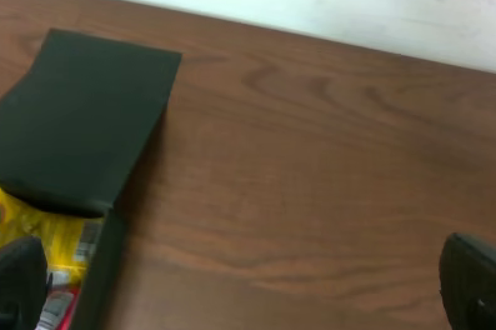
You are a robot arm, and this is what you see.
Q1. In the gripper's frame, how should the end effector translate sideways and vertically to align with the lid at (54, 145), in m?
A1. Left by 0.210 metres / down by 0.150 metres

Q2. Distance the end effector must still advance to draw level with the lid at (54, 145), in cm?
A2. 33.1 centimetres

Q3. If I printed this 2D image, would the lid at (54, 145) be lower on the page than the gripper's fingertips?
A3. No

